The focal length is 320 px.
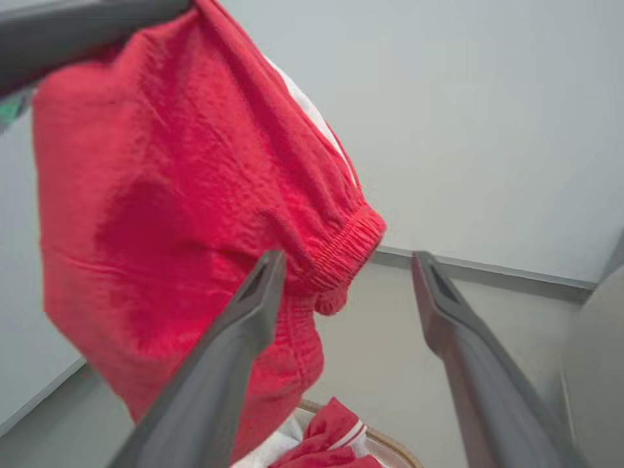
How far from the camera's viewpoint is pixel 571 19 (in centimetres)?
45.1

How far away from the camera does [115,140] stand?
11.4cm

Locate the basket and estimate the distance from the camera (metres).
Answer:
(382,442), 0.370 metres

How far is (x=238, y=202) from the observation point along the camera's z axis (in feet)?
0.455

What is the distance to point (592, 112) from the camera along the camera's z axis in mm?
501

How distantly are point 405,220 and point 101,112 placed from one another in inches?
28.15

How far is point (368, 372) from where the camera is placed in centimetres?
61.0

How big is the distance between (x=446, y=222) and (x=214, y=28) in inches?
27.13

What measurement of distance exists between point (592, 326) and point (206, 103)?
1.576ft

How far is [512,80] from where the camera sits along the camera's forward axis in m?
0.527

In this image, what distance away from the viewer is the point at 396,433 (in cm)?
51.0

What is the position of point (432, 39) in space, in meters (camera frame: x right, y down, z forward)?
(0.214, -0.345, 0.547)

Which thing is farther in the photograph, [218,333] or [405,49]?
[405,49]

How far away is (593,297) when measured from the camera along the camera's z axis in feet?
1.257

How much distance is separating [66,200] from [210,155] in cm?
5.2

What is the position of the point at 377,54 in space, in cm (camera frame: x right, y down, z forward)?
(12.6, -34.3, 59.8)

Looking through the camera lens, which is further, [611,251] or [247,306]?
[611,251]

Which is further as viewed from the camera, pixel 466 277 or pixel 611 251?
pixel 466 277
